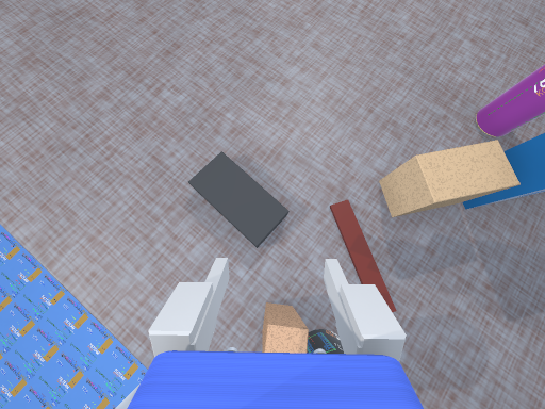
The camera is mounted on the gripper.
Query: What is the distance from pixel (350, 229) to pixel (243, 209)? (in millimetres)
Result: 143
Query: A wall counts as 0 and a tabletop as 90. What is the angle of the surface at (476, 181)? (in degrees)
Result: 90
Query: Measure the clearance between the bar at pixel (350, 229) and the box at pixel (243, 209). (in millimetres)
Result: 60
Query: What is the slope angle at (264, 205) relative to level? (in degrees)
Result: 0
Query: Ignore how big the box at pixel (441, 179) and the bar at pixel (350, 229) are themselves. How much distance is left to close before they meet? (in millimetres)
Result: 50
